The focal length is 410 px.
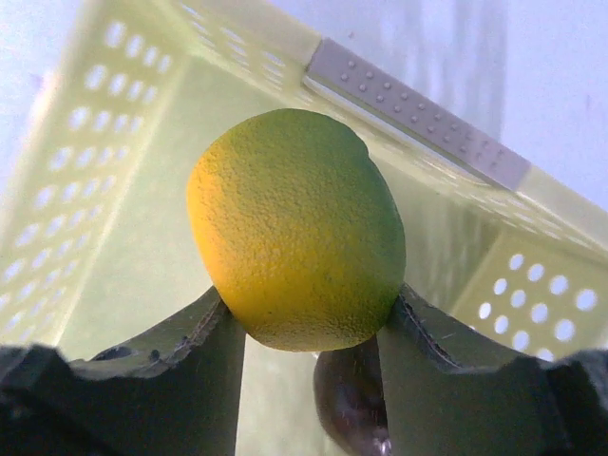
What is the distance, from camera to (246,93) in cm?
20.4

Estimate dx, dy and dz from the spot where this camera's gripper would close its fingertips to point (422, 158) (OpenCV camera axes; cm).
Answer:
(4.6, -4.7, 2.0)

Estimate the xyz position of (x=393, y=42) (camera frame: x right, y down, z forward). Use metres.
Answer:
(0.045, -0.093, 0.204)

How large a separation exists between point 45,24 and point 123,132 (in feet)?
0.244

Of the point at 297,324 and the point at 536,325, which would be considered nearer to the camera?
the point at 297,324

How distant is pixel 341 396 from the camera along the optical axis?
0.191 meters

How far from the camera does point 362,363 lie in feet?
0.610

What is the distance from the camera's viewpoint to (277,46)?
0.125 metres

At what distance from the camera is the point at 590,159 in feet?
0.726

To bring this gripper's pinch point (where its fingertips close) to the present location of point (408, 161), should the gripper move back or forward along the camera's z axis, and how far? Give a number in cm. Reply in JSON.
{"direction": "forward", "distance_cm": 5.2}

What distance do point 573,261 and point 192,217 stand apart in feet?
0.530

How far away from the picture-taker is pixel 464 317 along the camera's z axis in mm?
223

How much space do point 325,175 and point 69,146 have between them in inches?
3.80

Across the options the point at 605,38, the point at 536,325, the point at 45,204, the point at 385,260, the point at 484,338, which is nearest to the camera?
the point at 484,338

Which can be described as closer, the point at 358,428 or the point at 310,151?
the point at 310,151

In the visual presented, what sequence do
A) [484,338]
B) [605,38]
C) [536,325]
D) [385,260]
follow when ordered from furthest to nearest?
[605,38] > [536,325] > [385,260] > [484,338]

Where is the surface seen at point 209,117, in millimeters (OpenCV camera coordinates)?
(-47, -55, 205)

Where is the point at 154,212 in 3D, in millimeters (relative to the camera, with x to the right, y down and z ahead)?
(-77, -8, 213)

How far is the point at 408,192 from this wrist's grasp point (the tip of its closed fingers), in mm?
95

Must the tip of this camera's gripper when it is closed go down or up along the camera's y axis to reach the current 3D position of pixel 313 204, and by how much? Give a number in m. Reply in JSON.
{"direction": "up", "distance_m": 0.023}

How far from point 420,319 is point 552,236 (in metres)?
0.113

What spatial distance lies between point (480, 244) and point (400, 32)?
12.1 cm

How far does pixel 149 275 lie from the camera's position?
219 millimetres

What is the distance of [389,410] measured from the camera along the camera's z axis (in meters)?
0.121

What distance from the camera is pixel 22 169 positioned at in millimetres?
127

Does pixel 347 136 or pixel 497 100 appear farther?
pixel 497 100

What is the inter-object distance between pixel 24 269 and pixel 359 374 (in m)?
0.143
